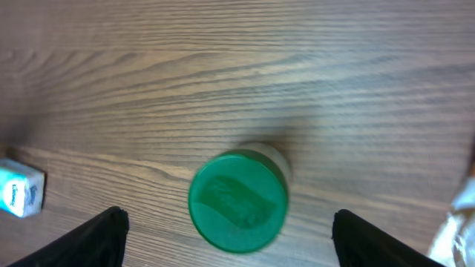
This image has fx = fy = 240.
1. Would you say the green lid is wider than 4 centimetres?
yes
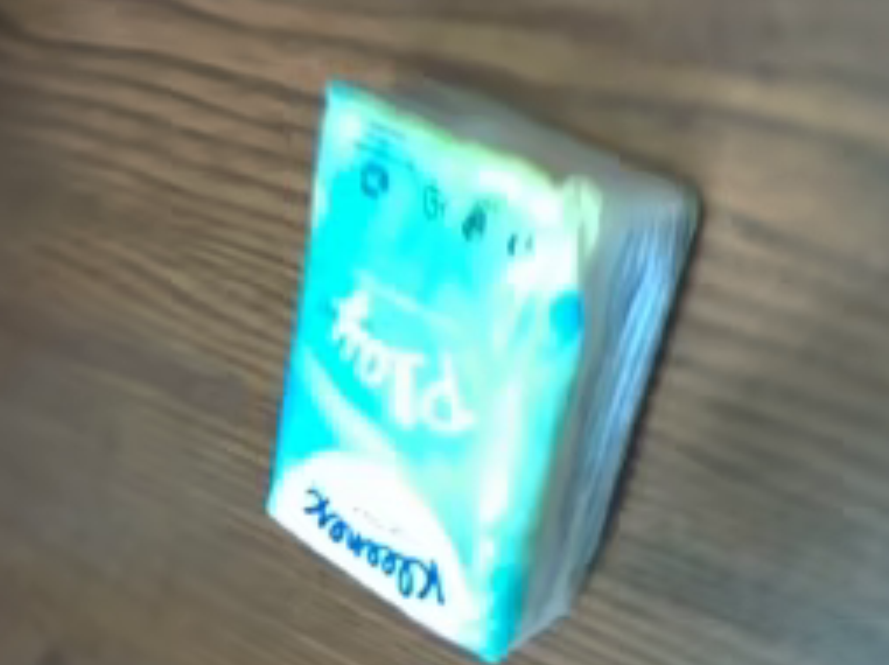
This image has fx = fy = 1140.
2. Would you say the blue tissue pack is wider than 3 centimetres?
yes
